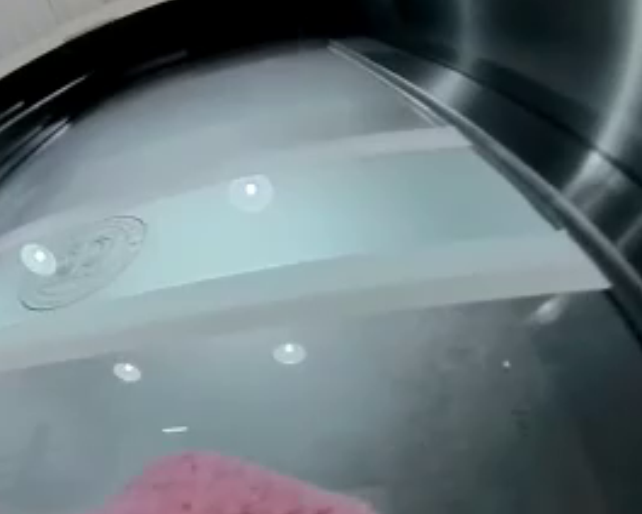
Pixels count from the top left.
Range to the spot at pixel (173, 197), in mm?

It's roughly 308 millimetres from the lens.

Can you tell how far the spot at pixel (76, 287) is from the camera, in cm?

Somewhere near 22.1 centimetres.

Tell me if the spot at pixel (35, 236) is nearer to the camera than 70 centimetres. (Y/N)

Y

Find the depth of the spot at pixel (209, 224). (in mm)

Depth: 261 millimetres.

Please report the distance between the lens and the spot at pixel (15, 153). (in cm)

61.9 centimetres, roughly.

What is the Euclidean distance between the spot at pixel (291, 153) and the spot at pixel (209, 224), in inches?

It comes to 4.6 inches.

